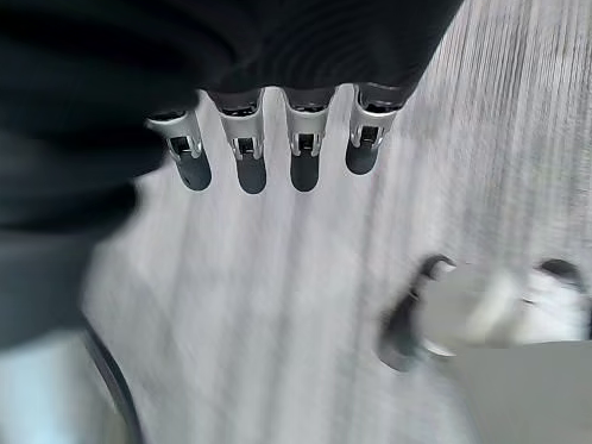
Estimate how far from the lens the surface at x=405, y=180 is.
61.3 cm
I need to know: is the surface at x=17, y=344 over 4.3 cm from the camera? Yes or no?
yes
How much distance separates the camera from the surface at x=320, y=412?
59.9 cm
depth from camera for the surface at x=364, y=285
60.1 cm
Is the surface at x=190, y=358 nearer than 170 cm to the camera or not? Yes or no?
yes
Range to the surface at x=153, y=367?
69.6 cm
